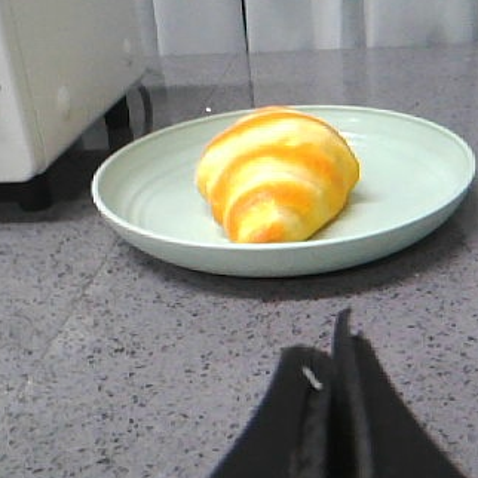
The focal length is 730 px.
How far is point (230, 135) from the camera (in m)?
0.370
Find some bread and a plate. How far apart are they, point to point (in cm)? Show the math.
Bread: pixel (278, 175), depth: about 33.9 cm
Plate: pixel (416, 164), depth: about 42.0 cm
Gap across the image: about 7.6 cm
Depth gap = 42.0 - 33.9 = 8.1 cm
Total distance = sqrt(gap across the image^2 + depth gap^2) = sqrt(7.6^2 + 8.1^2) = 11.1 cm
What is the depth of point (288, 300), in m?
0.312
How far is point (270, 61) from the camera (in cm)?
72.0
